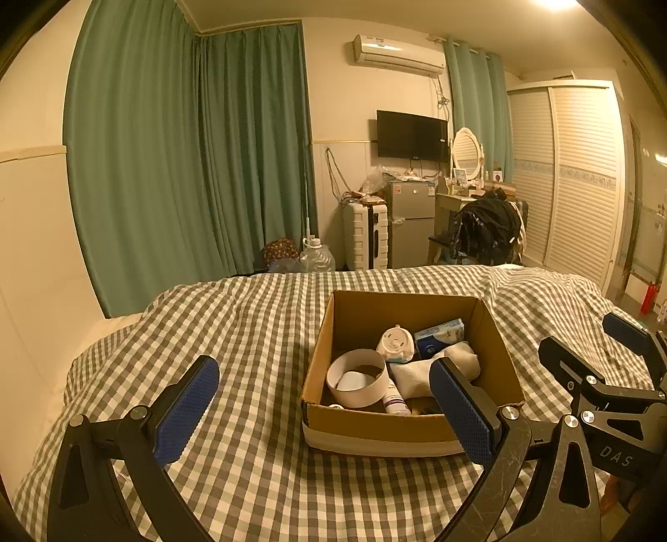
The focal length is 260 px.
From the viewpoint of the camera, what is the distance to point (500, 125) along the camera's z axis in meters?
1.80

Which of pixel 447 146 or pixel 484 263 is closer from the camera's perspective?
pixel 484 263

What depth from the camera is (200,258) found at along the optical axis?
162.3cm

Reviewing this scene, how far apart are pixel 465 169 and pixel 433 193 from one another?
2.137 feet

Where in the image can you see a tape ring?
(357,377)

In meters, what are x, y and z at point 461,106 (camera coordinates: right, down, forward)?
(1.302, -1.670, 1.729)

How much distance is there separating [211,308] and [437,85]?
264.8 cm

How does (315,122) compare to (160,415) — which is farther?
(315,122)

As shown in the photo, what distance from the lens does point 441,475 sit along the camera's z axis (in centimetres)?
19.7

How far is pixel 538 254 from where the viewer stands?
1915mm

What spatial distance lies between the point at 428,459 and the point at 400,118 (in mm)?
2274

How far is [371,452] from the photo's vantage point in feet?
0.69

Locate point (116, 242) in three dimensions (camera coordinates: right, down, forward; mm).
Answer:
(-768, -153, 711)

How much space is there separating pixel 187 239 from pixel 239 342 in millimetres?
1349

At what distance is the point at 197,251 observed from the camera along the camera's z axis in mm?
1591

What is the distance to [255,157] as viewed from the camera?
187.1cm

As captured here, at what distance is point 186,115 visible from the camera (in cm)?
131.6

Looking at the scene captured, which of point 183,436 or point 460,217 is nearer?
point 183,436
